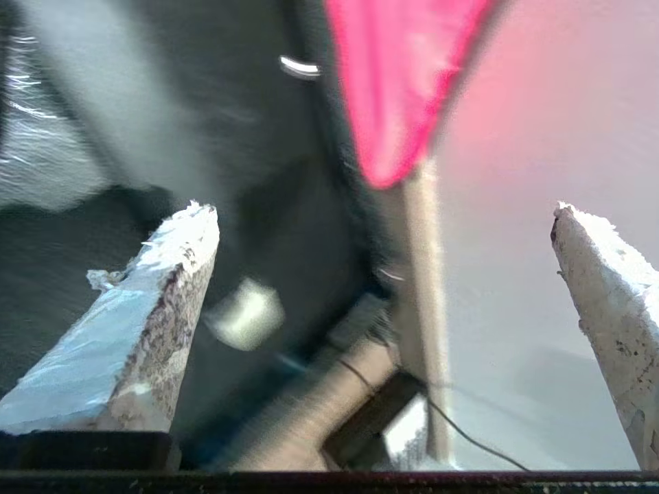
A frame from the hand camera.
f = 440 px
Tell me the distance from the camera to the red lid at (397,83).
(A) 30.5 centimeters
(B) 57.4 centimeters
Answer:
(A)
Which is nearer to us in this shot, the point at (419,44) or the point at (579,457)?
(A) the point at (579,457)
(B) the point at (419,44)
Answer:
(B)
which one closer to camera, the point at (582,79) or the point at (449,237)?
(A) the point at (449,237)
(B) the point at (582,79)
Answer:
(B)
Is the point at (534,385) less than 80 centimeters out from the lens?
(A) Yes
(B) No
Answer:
(A)
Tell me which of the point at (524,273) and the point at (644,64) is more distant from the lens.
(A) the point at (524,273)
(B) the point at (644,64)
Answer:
(A)
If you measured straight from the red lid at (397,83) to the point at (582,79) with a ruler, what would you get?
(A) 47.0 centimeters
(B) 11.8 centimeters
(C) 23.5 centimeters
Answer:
(B)
